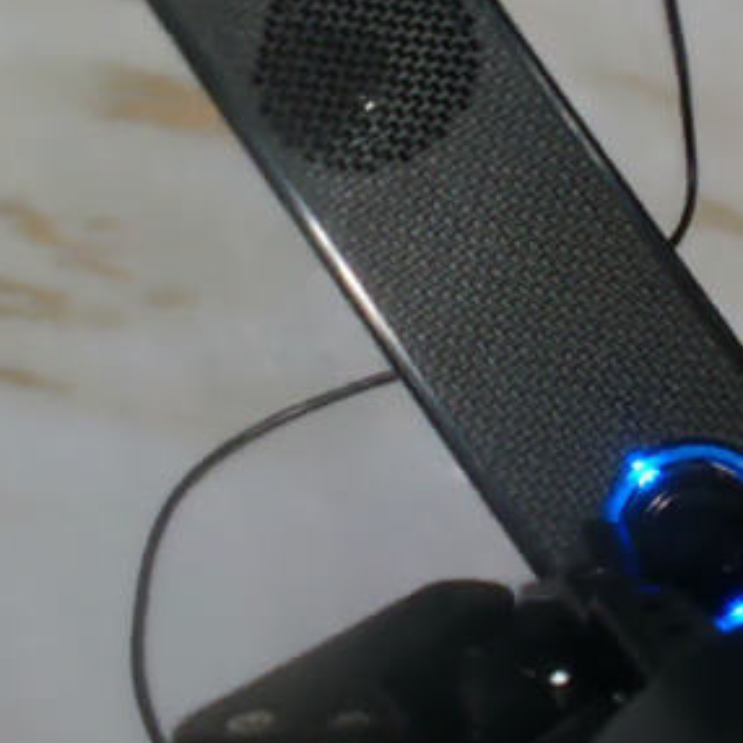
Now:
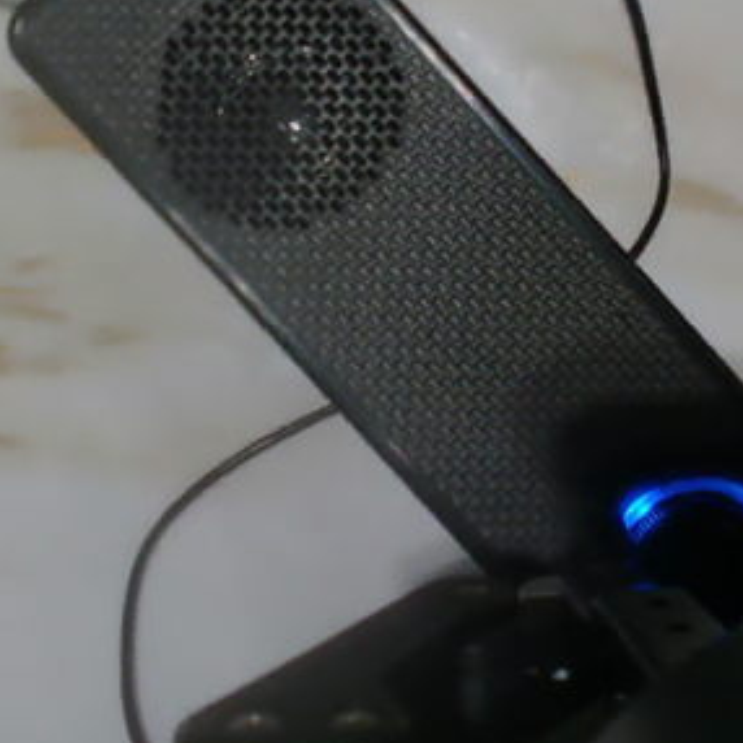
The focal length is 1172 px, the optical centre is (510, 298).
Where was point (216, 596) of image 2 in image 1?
[234, 550]
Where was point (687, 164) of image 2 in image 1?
[713, 187]
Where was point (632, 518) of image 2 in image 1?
[633, 485]
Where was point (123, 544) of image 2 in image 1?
[153, 491]
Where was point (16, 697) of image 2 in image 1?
[34, 628]
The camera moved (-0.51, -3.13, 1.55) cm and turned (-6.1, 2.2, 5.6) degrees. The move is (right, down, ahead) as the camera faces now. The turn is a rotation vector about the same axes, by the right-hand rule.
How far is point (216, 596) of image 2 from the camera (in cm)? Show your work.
Same point in image 1: (234, 550)
Lens distortion: small
Corrected for the turn = (234, 550) rotated by (6.1, -2.2, -5.6) degrees = (211, 451)
Parallax in y = 451 - 596 = -145 px
Pixels from centre = 451 - 298 = 153 px
Depth = (focal length * move down - pixels from centre * move ahead) / parallax = (1172 * (-3.13) - 153 * 1.55) / (-145) = (-3668.36 - 237.15) / (-145) = -3905.51 / (-145) = 26.9 cm
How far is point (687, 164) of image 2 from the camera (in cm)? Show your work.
Same point in image 1: (713, 187)
Lens distortion: small
Corrected for the turn = (713, 187) rotated by (6.1, -2.2, -5.6) degrees = (652, 43)
Parallax in y = 43 - 164 = -121 px
Pixels from centre = 43 - 298 = -255 px
Depth = (focal length * move down - pixels from centre * move ahead) / parallax = (1172 * (-3.13) - (-255) * 1.55) / (-121) = (-3668.36 - (-395.25)) / (-121) = -3273.11 / (-121) = 27.1 cm
